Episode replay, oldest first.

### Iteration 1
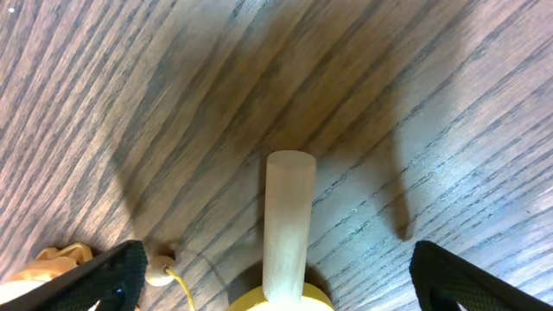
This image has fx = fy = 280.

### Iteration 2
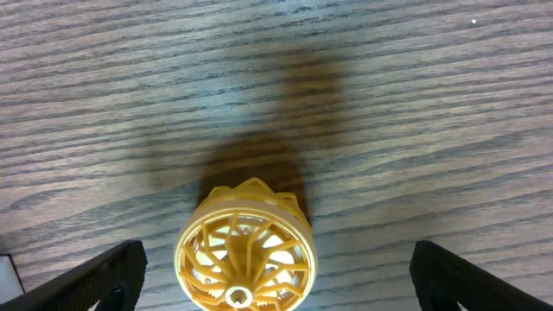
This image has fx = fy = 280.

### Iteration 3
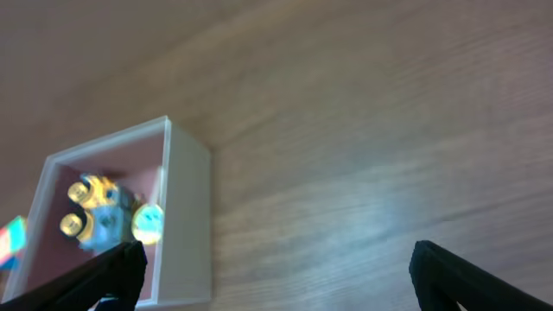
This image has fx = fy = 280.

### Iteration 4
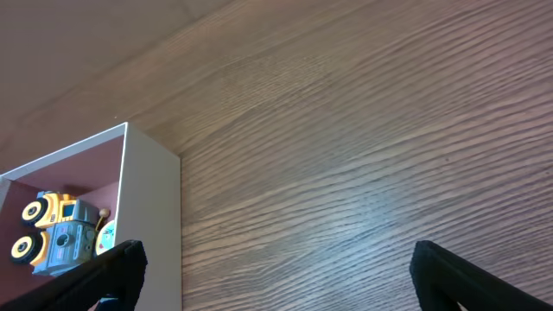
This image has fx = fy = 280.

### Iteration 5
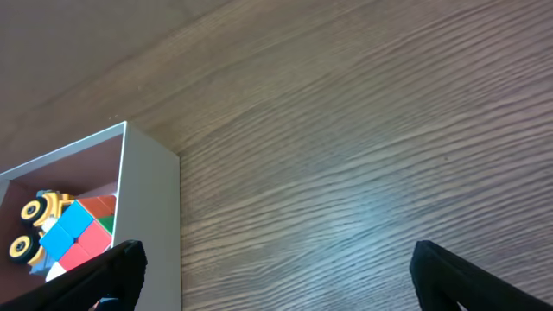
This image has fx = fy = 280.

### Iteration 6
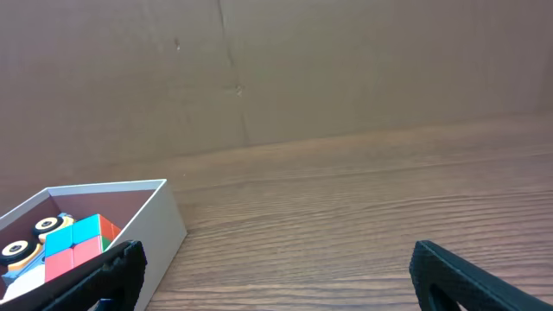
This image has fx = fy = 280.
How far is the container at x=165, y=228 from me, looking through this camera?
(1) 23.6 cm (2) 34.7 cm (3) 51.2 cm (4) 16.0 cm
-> (2) 34.7 cm
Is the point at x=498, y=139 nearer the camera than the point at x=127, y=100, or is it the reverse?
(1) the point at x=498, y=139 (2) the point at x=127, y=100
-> (1) the point at x=498, y=139
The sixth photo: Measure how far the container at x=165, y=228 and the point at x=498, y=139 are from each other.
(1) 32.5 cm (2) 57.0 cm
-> (2) 57.0 cm
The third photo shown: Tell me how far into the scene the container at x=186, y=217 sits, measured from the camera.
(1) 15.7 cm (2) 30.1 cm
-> (2) 30.1 cm
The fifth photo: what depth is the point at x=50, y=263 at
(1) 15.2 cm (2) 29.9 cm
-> (2) 29.9 cm
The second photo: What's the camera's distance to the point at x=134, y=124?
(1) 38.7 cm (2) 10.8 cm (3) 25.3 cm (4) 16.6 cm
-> (2) 10.8 cm
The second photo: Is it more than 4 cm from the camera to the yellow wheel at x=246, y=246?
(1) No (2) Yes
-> (2) Yes
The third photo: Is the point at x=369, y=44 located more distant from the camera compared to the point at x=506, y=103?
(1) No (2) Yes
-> (2) Yes
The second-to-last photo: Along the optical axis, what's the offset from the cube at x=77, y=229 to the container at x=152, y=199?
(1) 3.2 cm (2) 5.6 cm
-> (2) 5.6 cm
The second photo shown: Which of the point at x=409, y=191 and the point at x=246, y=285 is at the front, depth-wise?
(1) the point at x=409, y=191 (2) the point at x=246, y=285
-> (2) the point at x=246, y=285
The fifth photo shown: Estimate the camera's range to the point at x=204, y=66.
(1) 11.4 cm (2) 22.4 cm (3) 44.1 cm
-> (3) 44.1 cm
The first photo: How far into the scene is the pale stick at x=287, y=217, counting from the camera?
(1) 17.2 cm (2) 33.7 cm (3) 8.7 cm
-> (3) 8.7 cm
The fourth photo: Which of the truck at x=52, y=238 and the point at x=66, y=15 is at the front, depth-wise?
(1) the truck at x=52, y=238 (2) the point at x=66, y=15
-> (1) the truck at x=52, y=238
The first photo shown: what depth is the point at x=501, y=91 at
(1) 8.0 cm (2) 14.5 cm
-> (1) 8.0 cm
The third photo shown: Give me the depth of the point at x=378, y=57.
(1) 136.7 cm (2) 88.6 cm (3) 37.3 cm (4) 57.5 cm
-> (3) 37.3 cm
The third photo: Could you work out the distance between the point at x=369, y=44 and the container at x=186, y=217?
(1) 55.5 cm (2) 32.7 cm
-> (2) 32.7 cm
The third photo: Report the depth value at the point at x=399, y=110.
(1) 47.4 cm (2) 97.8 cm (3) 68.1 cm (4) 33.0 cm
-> (4) 33.0 cm
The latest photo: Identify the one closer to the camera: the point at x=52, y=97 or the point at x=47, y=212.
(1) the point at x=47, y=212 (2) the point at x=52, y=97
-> (1) the point at x=47, y=212
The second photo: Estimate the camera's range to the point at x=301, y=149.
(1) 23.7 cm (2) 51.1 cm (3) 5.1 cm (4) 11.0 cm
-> (4) 11.0 cm
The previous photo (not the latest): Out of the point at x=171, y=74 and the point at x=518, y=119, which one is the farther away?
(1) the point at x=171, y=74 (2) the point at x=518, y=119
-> (1) the point at x=171, y=74
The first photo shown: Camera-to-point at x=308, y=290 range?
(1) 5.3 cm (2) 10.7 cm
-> (2) 10.7 cm
